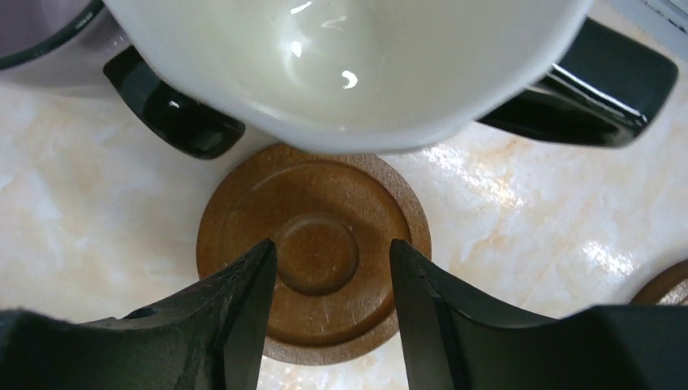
The point at (x=434, y=307) is how far from the camera, in mm?
=> 82 mm
Find the distance between the point at (x=120, y=231) and the camera. Report lengths in mm.
=> 169 mm
At what distance from the camera does the point at (x=186, y=34) appear, in mm?
=> 59 mm
Camera distance of the point at (x=76, y=242), in mm?
=> 169 mm
Can you tell me whether the point at (x=637, y=249) or the point at (x=237, y=283) is closer to the camera?
=> The point at (x=237, y=283)
Depth of the point at (x=49, y=257) from the viewer, in mm?
=> 169 mm
